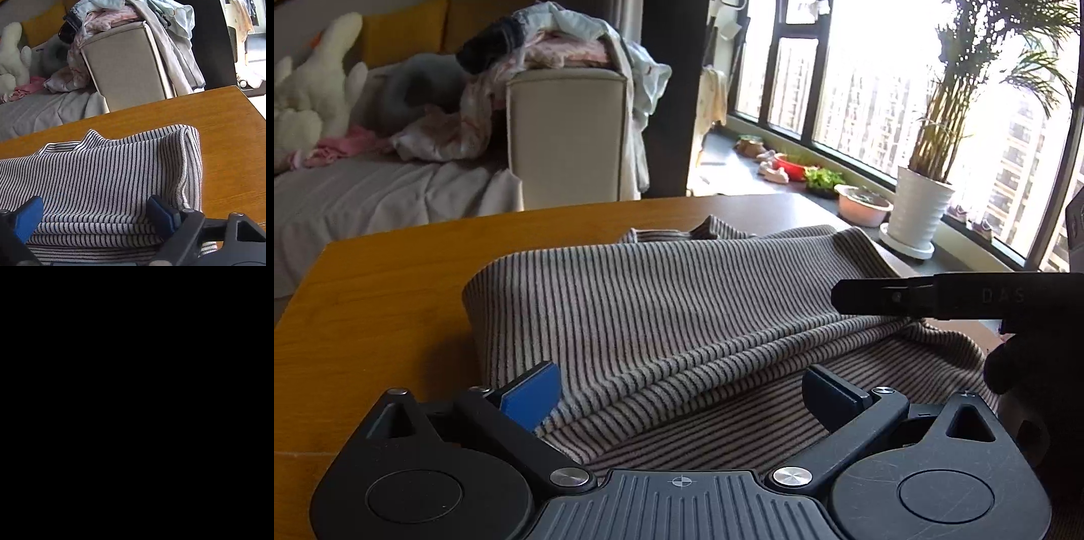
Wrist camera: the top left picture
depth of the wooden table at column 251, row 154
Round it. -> Depth: 0.20 m.
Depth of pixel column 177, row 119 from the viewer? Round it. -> That's 0.30 m.
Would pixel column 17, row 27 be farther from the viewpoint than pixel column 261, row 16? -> no
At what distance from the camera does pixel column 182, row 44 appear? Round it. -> The depth is 0.94 m.
